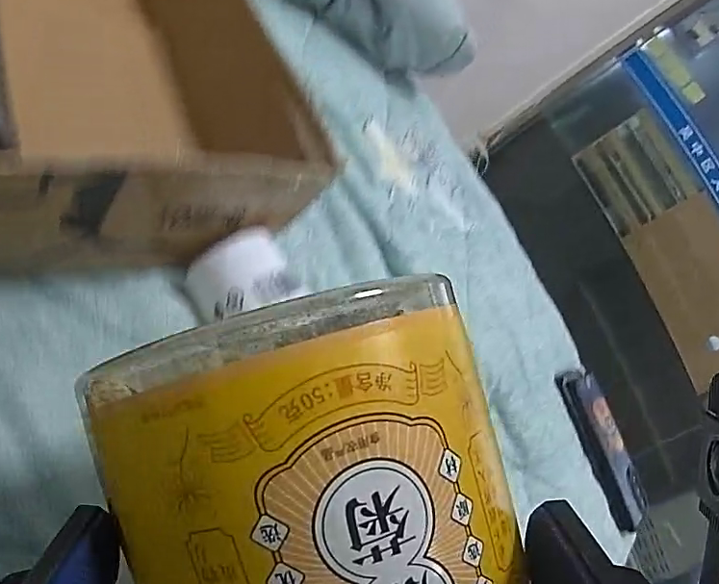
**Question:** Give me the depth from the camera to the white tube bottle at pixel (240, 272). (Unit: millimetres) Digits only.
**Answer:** 249

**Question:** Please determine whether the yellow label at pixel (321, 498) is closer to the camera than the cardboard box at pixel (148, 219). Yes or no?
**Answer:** Yes.

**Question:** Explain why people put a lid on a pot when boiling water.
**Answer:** A lid traps heat, so the water boils faster and uses less energy.

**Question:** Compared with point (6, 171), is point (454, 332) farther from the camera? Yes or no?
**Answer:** No.

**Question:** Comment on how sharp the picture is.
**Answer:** Somewhat soft, with blur in places

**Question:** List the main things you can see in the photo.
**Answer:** Labelled jar, cardboard box, white container, quilt, dark handheld device

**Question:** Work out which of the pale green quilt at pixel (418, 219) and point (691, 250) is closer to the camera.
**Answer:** pale green quilt at pixel (418, 219)

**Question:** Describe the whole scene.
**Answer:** A clear container with a yellow label printed in Chinese is held upside down close to the camera, above a bed-like surface covered in pale green fabric. An open cardboard box and a white cylindrical item are behind it. A dark device lies near the edge of the fabric, with a dark floor or surface and more items beyond.

